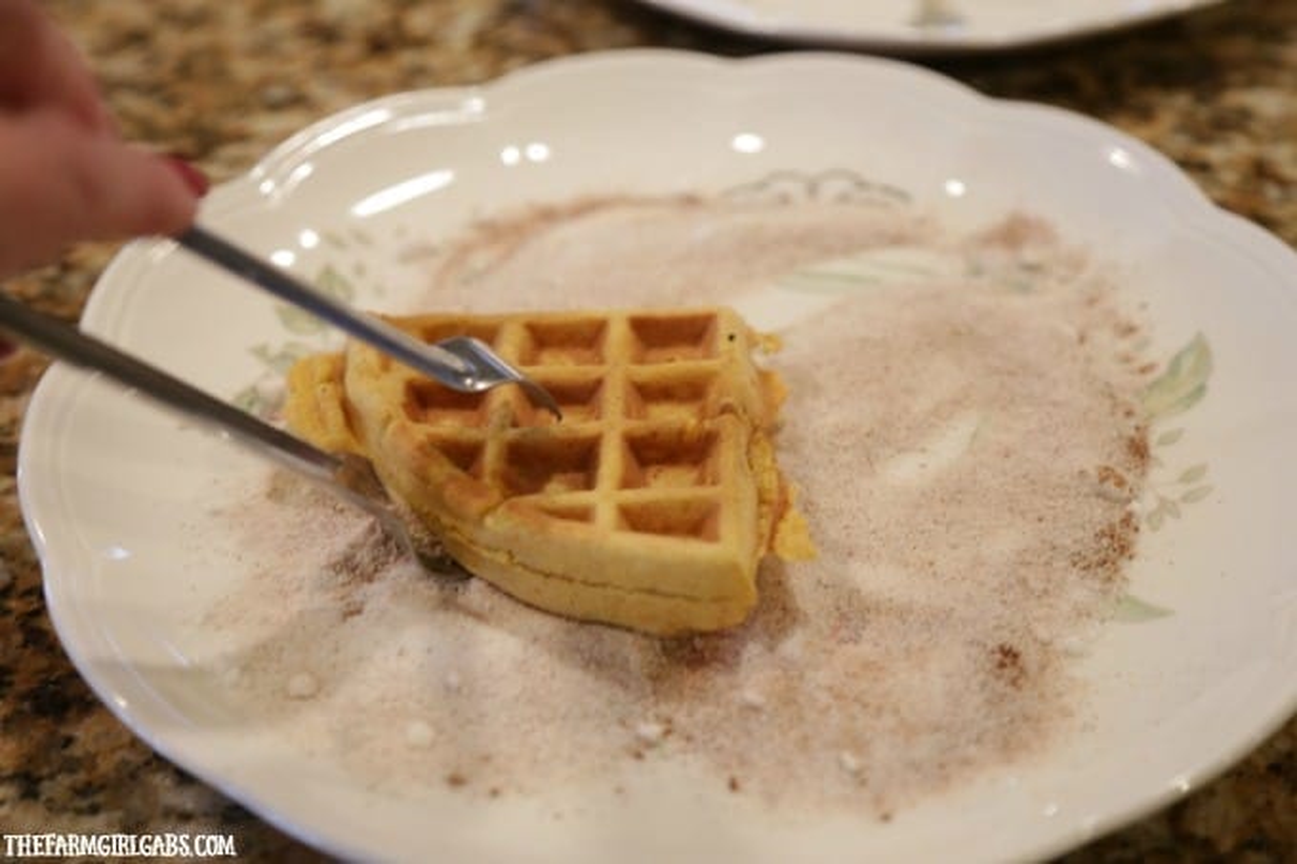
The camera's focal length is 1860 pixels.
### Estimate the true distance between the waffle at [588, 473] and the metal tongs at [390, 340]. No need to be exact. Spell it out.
two inches

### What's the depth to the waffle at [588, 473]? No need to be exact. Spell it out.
fifteen inches

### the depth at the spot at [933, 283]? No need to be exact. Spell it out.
seventeen inches

